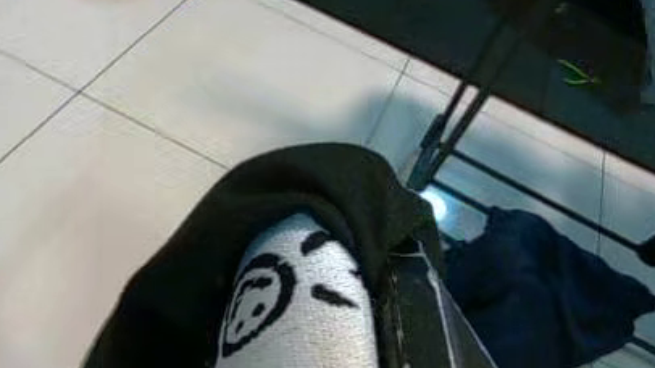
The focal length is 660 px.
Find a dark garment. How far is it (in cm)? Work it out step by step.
Location: (547, 307)
Opposite edges: (477, 237), (597, 357)
Apparent size = sqrt((597 - 477)**2 + (357 - 237)**2) = 170 px
Real size ~ 25.9 cm
Depth = focal length * real size / apparent size = 660 * 25.9 / 170 = 100.6 cm
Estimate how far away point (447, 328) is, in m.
0.08
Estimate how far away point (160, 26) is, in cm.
132.0
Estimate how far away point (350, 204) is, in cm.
9.1
